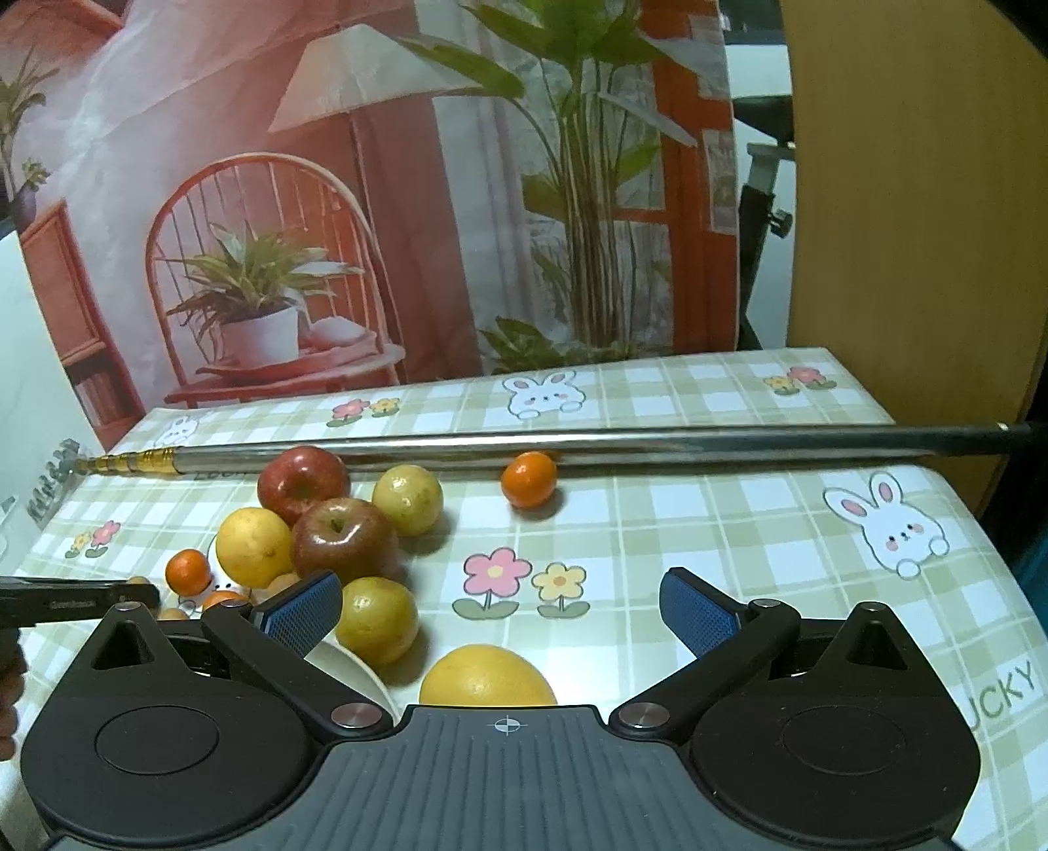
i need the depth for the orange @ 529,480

Approx. 32.4 centimetres.

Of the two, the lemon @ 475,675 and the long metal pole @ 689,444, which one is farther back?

The long metal pole.

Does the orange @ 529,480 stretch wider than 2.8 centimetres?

Yes.

